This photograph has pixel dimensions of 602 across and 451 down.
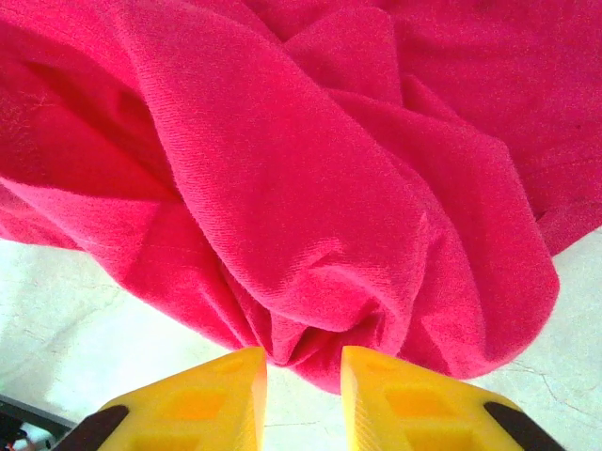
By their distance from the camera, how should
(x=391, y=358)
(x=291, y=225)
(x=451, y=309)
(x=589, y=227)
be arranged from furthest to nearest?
(x=589, y=227) → (x=451, y=309) → (x=291, y=225) → (x=391, y=358)

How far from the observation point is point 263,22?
0.191 metres

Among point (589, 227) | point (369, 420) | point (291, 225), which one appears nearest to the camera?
point (369, 420)

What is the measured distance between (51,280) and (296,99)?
295mm

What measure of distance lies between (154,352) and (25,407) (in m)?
0.186

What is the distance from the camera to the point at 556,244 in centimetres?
17.8

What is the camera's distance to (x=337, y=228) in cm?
10.2

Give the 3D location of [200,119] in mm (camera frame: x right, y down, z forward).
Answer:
(-25, -28, 96)

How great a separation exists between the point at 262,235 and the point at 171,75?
0.157ft

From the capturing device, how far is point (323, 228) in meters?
0.102

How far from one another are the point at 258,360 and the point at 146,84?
0.074 m

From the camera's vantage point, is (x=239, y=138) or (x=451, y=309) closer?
(x=239, y=138)

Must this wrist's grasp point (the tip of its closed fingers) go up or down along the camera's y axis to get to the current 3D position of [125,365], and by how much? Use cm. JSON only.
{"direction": "down", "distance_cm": 7.9}

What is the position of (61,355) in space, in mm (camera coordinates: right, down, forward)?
(-209, 115, 325)

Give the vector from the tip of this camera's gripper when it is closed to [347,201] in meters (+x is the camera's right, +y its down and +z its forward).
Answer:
(0.013, -0.042, 0.012)

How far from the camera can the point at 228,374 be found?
0.076m

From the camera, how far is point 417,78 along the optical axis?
6.98 inches

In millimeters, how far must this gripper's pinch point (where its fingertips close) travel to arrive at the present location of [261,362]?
13

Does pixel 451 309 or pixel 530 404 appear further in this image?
pixel 530 404

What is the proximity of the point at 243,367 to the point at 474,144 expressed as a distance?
0.117 metres

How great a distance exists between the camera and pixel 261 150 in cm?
10.3

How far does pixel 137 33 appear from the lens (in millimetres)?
95

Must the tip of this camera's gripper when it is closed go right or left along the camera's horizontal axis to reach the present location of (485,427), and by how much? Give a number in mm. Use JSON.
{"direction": "right", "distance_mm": 28}

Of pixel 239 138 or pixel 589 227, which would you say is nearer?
pixel 239 138

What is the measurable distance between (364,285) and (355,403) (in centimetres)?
3.9

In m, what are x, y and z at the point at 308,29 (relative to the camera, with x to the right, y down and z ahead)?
(0.006, -0.090, 0.167)

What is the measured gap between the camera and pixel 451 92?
0.581 feet
